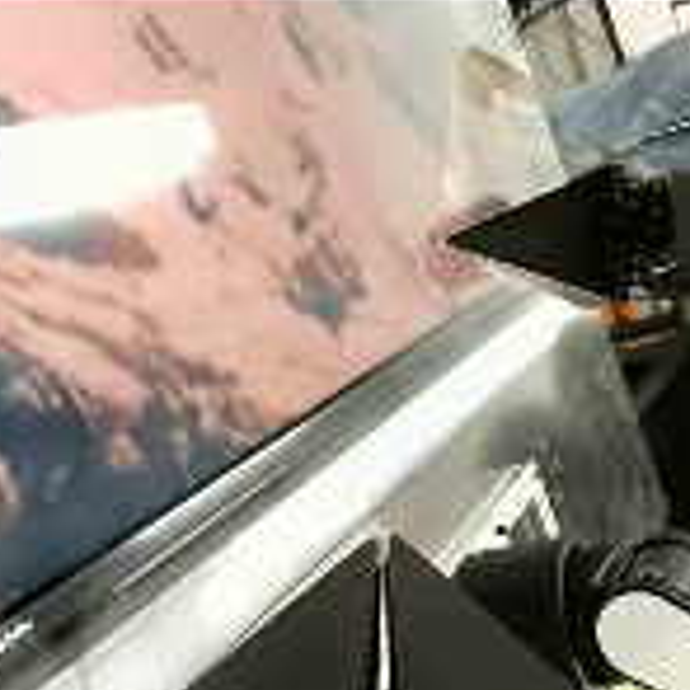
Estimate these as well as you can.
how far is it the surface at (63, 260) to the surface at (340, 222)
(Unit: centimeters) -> My estimate is 25.8cm.
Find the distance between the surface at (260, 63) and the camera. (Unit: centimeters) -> The surface at (260, 63) sits about 66.0cm away.
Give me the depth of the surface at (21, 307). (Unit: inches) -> Around 17.9in.
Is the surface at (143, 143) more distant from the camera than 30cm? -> Yep
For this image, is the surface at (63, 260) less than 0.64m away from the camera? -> Yep
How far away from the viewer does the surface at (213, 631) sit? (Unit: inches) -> The camera is 19.6in from the surface at (213, 631).
